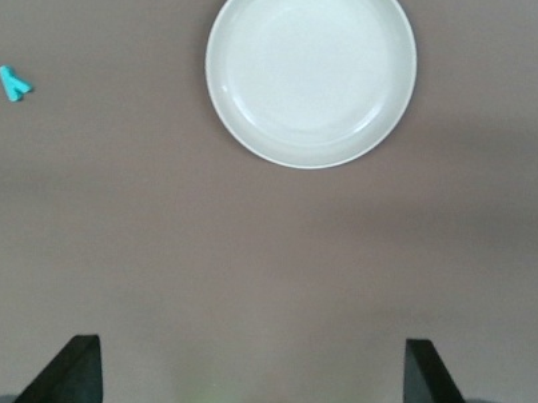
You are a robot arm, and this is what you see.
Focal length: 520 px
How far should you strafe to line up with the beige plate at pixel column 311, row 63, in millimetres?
right: 34 mm
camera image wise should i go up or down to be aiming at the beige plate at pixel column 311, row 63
up
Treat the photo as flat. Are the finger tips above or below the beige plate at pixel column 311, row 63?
below
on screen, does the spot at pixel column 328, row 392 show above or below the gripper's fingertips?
below
